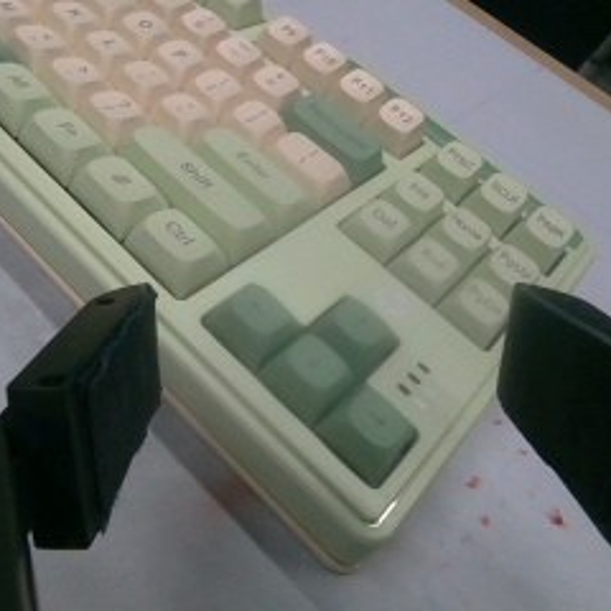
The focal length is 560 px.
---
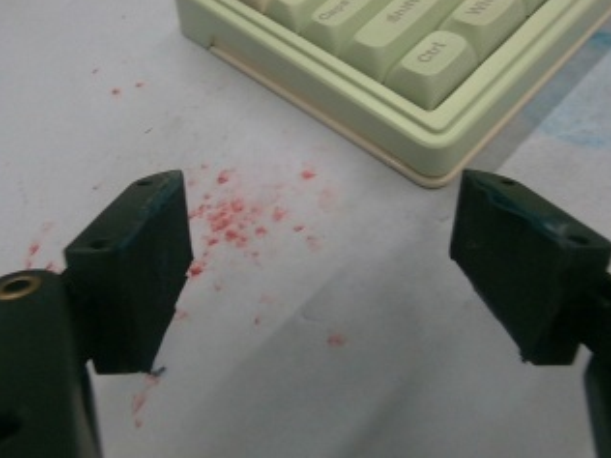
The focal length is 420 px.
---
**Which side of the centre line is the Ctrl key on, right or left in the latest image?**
right

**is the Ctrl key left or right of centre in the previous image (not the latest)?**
left

